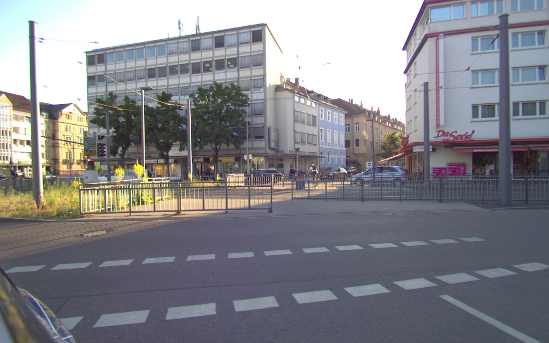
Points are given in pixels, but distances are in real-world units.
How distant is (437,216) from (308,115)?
3931cm

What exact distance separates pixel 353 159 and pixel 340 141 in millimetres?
10741

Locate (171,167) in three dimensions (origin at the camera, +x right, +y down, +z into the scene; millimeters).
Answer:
(-14273, -490, 41207)

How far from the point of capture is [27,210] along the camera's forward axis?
27.6 ft

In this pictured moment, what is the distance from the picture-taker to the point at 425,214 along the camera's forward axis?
8026 millimetres

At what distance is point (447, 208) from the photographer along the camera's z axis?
9118 mm

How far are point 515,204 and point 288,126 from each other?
3304 centimetres

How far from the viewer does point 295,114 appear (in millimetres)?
42828

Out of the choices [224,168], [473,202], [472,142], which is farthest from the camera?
[224,168]

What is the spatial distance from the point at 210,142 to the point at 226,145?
5.96 ft

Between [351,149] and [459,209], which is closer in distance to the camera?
[459,209]

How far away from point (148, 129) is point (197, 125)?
6.67 meters

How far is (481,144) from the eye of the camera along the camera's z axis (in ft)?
80.2

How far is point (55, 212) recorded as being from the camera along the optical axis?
8546 mm

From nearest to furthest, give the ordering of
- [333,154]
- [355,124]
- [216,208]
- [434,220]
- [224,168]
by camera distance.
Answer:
[434,220], [216,208], [224,168], [333,154], [355,124]

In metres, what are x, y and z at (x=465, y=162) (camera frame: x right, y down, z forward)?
(16.97, -0.68, 24.74)

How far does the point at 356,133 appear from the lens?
6402 centimetres

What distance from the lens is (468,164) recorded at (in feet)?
81.1

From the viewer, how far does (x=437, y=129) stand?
25.3 metres

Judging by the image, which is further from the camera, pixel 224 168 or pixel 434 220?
pixel 224 168

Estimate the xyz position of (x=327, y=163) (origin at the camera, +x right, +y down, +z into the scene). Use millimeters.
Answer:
(10490, -1276, 51975)

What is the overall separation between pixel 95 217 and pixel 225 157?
95.5 ft
